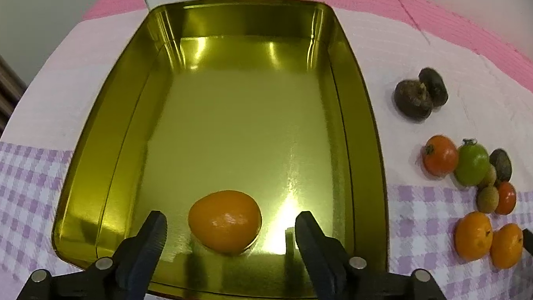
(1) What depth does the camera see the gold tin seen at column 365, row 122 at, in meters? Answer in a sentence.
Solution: The estimated depth of the gold tin seen at column 365, row 122 from the camera is 0.126m.
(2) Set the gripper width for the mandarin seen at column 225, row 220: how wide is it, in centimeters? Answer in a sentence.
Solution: The width across the mandarin seen at column 225, row 220 works out to 3.8cm.
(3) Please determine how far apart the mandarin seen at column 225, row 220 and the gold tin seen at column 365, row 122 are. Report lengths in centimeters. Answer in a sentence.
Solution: distance from the mandarin seen at column 225, row 220 to the gold tin seen at column 365, row 122 is roughly 9.8cm
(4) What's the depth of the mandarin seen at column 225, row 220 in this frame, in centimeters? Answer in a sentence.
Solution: The mandarin seen at column 225, row 220 lies at roughly 12.0cm from the camera.
